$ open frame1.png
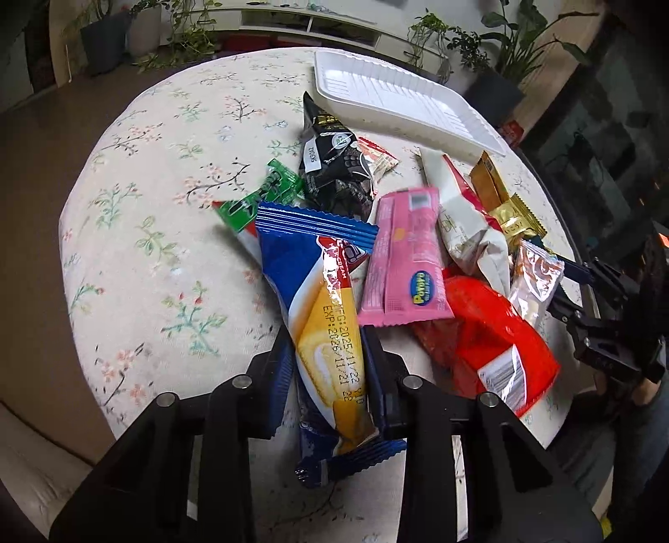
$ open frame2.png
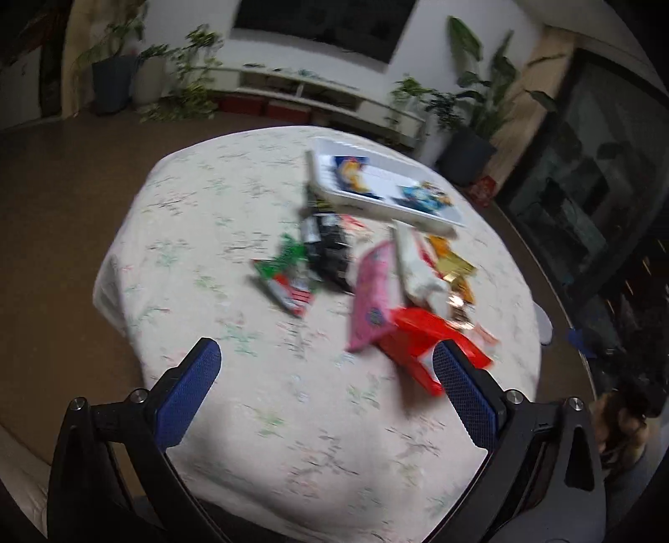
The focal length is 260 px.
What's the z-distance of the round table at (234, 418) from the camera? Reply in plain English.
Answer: Along the camera's viewing axis, the round table at (234, 418) is 175 millimeters out.
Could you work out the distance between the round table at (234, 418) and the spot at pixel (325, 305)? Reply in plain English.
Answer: In the real scene, the round table at (234, 418) and the spot at pixel (325, 305) are separated by 153 millimeters, point to point.
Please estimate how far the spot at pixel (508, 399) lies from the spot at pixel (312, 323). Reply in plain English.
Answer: The spot at pixel (508, 399) and the spot at pixel (312, 323) are 214 millimeters apart.
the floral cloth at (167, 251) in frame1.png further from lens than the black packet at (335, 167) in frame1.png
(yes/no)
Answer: No
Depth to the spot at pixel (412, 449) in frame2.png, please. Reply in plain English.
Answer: From where the picture was taken, the spot at pixel (412, 449) in frame2.png is about 191 millimeters away.
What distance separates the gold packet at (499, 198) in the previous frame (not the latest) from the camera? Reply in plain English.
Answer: Measured from the camera, the gold packet at (499, 198) in the previous frame (not the latest) is 243 millimeters away.
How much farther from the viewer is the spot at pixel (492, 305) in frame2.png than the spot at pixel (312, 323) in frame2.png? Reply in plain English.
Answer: The spot at pixel (492, 305) in frame2.png is more remote from the camera than the spot at pixel (312, 323) in frame2.png by 121 millimeters.
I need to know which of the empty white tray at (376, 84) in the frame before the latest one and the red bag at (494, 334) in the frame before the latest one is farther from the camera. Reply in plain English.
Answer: Checking the empty white tray at (376, 84) in the frame before the latest one against the red bag at (494, 334) in the frame before the latest one, the farther from the camera turns out to be the empty white tray.
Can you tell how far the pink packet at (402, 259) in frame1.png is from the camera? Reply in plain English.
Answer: From where the picture was taken, the pink packet at (402, 259) in frame1.png is about 172 millimeters away.
